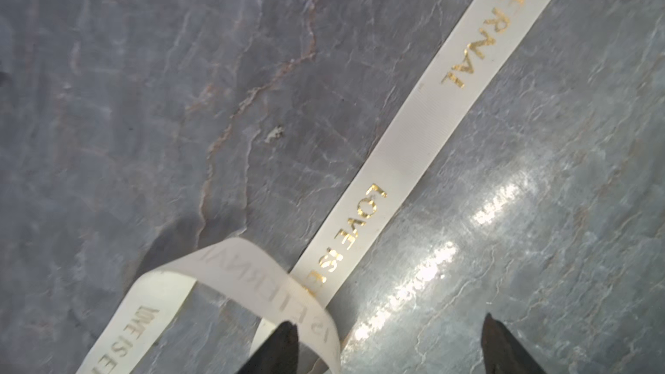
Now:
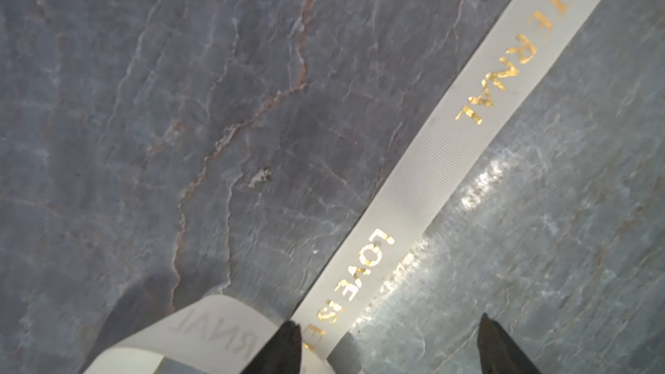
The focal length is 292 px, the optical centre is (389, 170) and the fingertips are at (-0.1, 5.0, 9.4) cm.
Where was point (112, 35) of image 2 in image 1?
[166, 14]
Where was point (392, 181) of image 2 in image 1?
[386, 139]
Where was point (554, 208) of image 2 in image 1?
[533, 169]
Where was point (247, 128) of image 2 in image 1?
[266, 91]
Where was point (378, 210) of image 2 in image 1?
[373, 166]
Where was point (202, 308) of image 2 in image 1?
[221, 246]
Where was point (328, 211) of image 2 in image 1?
[331, 165]
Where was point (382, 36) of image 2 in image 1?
[377, 12]
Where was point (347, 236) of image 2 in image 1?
[346, 189]
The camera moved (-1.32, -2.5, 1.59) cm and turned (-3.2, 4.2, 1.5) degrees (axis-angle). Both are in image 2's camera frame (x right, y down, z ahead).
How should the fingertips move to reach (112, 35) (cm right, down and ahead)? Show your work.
Same point in image 1: (166, 14)
Lens distortion: small, but non-square pixels can throw off triangulation
Estimated depth ≈ 10.3 cm
Right of the camera ≈ -9.8 cm
Down from the camera ≈ -4.5 cm
From the fingertips = (right, down, depth) − fingertips = (-9.8, -4.5, 10.3) − (-0.1, 5.0, 9.4) = (-9.7, -9.5, 0.9) cm
Between the fingers? no
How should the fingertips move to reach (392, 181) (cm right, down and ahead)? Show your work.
Same point in image 1: (386, 139)
Lens distortion: small
Without the rotation = (386, 139) rotated by (3.2, -4.2, -1.5) degrees = (363, 123)
Disparity in y = 123 − 181 = -58 px
Pixels from centre = 123 − 170 = -47 px
Depth = (focal length × move down − pixels from centre × move ahead) / disparity = (292 × (-2.5) − (-47) × 1.59) / (-58) = (-730 − (-74.73)) / (-58) = -655.27 / (-58) = 11.3 cm
Right of the camera = (x − centre x) × depth / focal length = (392 − 389) × 11.3 / 292 = 0.1 cm
Down from the camera = (y − centre y) × depth / focal length = (181 − 170) × 11.3 / 292 = 0.4 cm
From the fingertips = (right, down, depth) − fingertips = (0.1, 0.4, 11.3) − (-0.1, 5.0, 9.4) = (0.2, -4.6, 1.9) cm
Between the fingers? no
